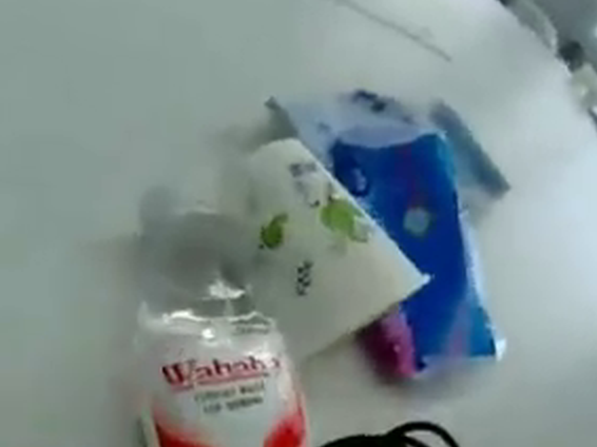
[request] Can the hand, opened 30 millimetres, get around the paper cup? Yes or no?
[reply] no
[request] distance from camera to the paper cup? Report lengths in millimetres.
[reply] Roughly 159 millimetres.
